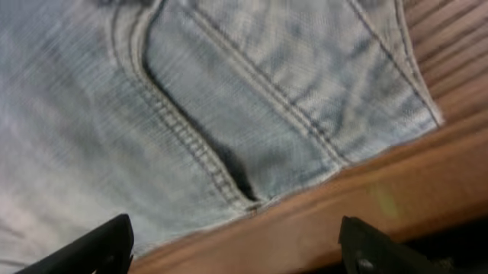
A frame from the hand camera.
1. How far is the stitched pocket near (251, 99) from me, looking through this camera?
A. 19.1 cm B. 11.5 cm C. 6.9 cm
B
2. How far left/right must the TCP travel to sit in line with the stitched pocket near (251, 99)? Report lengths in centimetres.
0.4 cm to the right
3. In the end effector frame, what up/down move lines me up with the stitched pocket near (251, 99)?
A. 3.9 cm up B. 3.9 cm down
A
